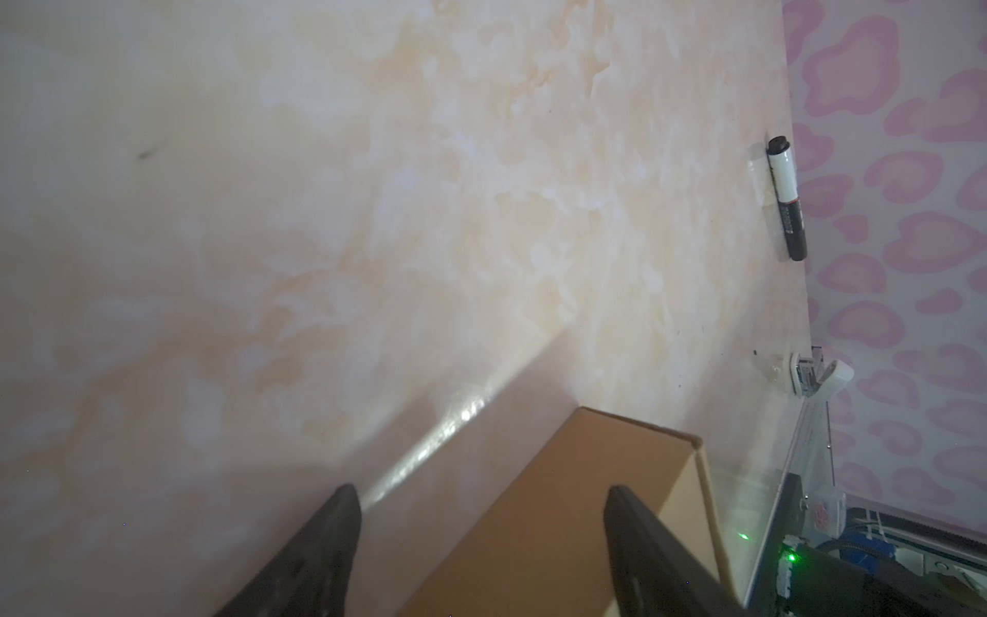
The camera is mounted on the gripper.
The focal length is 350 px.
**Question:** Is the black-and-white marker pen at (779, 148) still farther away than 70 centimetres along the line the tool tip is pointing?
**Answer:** no

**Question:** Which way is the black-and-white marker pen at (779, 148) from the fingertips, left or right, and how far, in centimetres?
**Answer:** 29.0 right

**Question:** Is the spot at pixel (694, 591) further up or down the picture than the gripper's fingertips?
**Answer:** down

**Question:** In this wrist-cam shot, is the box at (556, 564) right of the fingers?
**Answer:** yes

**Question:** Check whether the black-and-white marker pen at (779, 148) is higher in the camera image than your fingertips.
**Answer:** yes

